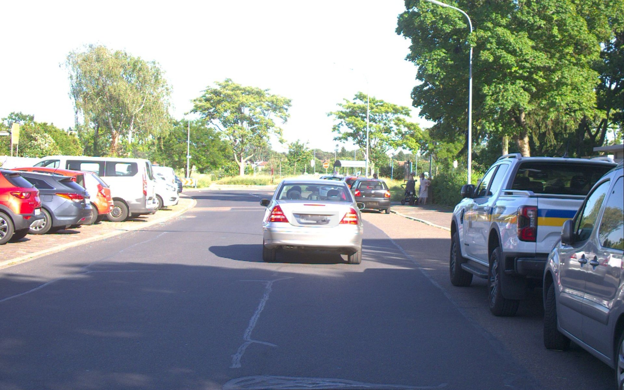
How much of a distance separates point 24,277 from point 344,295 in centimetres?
496

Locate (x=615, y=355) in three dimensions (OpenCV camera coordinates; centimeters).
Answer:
(220, 118, 802)

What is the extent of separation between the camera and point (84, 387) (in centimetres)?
809

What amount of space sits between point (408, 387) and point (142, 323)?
3.76 meters

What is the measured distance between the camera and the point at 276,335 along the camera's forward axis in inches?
422

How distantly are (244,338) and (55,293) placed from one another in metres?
4.57

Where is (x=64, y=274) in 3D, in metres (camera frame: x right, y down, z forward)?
(-3.67, 1.24, 16.64)

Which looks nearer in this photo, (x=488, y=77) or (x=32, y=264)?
(x=32, y=264)

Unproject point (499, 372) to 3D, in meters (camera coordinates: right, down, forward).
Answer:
(1.58, 1.49, 9.25)

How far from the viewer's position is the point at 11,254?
19.8 metres

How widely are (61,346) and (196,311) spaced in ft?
8.96

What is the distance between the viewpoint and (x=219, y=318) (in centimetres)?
1178

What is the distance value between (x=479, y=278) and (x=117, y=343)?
6.85 meters

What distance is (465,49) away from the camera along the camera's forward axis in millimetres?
49006

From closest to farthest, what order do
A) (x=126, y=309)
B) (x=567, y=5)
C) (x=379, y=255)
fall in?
(x=126, y=309)
(x=379, y=255)
(x=567, y=5)

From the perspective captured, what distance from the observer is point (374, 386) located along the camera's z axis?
8423 millimetres

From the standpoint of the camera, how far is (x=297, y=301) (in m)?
13.5

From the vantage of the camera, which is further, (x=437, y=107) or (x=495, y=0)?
(x=495, y=0)

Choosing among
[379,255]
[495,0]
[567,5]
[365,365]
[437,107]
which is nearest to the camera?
[365,365]

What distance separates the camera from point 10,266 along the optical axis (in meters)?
17.9

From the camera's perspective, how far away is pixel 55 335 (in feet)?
34.2

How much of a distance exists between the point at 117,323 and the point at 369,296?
4.07 metres

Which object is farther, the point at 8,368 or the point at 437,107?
the point at 437,107
